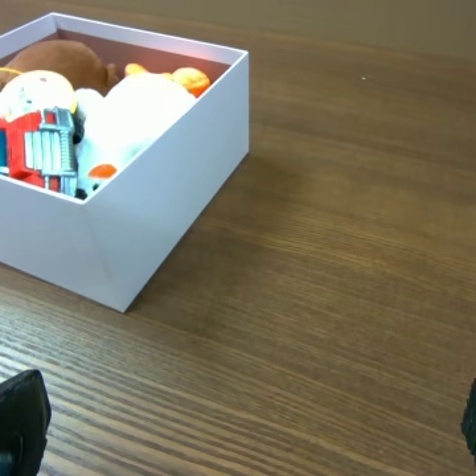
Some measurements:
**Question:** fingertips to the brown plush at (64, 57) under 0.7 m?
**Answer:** yes

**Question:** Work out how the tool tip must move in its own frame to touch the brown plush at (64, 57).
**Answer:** left by 0.157 m; up by 0.060 m; forward by 0.285 m

